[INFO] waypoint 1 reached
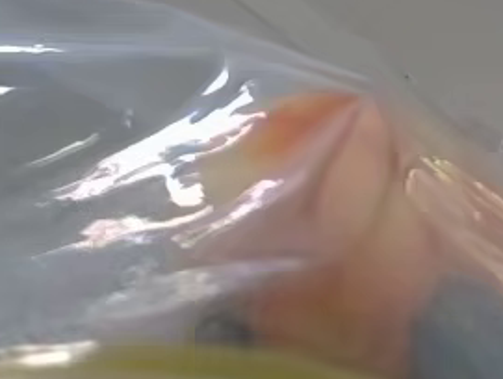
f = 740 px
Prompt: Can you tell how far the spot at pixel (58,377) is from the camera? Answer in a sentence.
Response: The depth is 0.083 meters.

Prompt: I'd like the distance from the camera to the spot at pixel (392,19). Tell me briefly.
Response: Somewhere near 0.254 meters.

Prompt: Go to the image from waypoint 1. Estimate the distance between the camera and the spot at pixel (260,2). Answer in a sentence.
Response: It's about 0.241 meters away.

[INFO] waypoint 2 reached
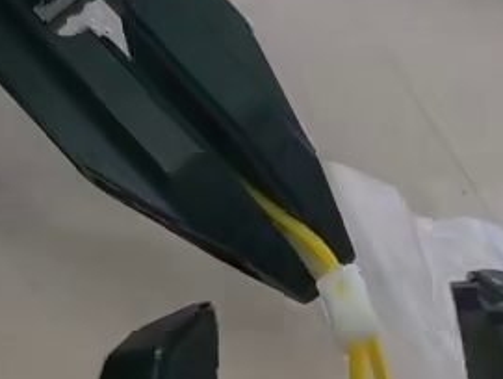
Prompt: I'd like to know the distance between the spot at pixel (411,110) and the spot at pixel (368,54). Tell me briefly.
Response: roughly 0.035 meters

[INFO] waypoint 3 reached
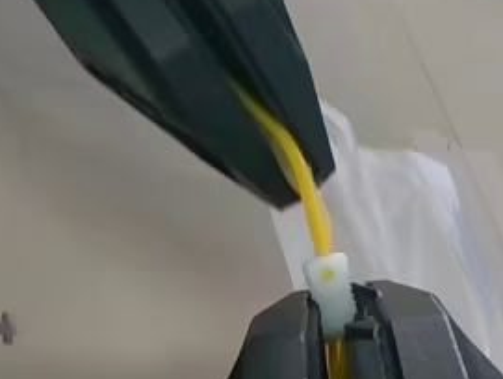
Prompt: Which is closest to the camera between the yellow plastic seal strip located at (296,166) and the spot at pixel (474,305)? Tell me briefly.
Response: Looks like the yellow plastic seal strip located at (296,166).

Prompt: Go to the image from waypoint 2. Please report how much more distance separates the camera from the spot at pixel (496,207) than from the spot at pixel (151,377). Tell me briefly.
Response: by 0.221 meters

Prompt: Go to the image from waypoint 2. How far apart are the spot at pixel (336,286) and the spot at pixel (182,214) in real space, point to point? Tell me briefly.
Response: Roughly 0.026 meters in a straight line.

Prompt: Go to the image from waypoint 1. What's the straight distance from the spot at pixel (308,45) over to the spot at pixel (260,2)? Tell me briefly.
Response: Approximately 0.024 meters.

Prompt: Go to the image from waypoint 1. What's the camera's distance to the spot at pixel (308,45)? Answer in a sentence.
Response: It's roughly 0.230 meters from the lens.

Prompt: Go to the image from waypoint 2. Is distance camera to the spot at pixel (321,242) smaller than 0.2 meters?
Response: Yes

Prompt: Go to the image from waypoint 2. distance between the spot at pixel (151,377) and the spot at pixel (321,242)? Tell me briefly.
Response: About 0.046 meters.

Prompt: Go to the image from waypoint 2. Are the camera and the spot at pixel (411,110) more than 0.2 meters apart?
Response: Yes

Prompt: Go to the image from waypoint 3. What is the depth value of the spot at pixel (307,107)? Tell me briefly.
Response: Maybe 0.126 meters.

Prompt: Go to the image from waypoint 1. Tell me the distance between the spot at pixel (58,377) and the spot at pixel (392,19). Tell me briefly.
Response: 0.201 meters

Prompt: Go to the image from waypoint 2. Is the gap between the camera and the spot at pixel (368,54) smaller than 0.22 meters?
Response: No

